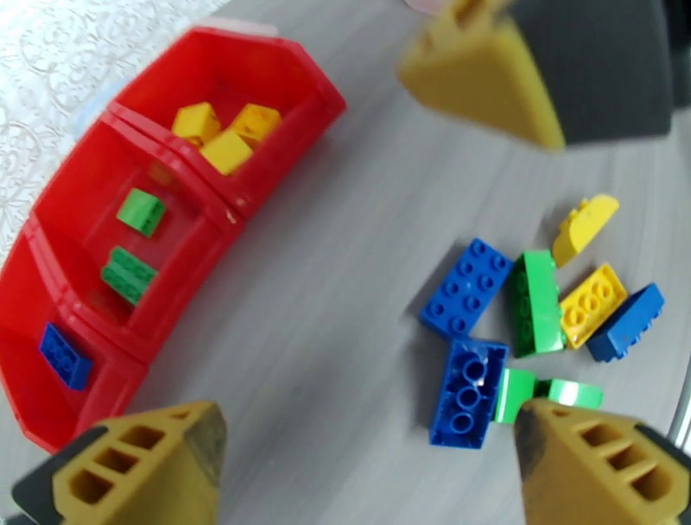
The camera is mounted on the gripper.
If this photo were turned upside down, would the blue brick at pixel [476, 363] show up to the left or right of the yellow lego at pixel [584, 223]? Answer: Right.
Would a gripper entering from the right border of the photo reach the yellow lego at pixel [584, 223] sooner than one entering from the left border? Answer: Yes.
If a pointer moved straight across the picture from left to right, would it pass the blue brick at pixel [476, 363] before the blue lego at pixel [620, 332]? Answer: Yes.
